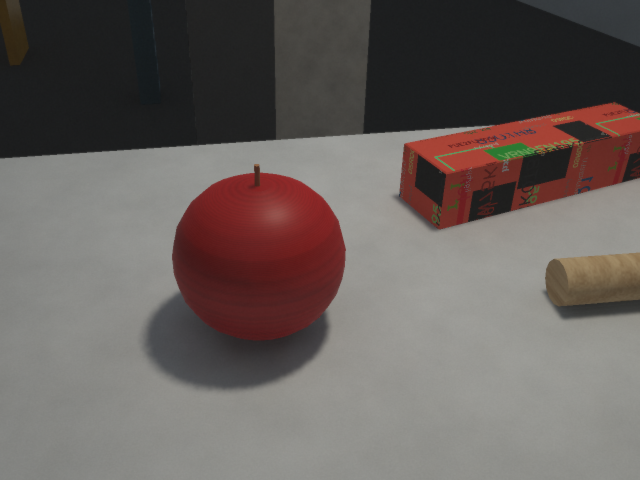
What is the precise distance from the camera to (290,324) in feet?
0.987

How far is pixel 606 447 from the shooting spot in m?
0.277

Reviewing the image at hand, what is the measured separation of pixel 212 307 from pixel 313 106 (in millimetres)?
1777

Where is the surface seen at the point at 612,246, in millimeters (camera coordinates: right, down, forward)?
(177, 4, 407)

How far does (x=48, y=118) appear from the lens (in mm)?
2625

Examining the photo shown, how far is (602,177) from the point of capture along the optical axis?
1.523 ft

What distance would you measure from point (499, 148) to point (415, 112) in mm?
2389

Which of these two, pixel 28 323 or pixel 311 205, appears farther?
pixel 28 323

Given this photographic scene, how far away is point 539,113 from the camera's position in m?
2.773

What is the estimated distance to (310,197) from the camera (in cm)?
30.6

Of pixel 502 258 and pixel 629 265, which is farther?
pixel 502 258

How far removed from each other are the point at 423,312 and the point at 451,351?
31 mm

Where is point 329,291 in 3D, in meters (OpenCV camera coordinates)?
(0.004, 0.023, 0.305)

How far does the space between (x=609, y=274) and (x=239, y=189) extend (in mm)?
193

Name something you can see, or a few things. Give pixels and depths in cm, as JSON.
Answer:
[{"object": "box", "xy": [520, 163], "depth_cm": 42.1}]

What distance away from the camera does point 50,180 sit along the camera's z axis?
0.464 m

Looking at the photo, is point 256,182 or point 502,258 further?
point 502,258

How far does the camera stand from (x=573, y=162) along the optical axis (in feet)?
1.453
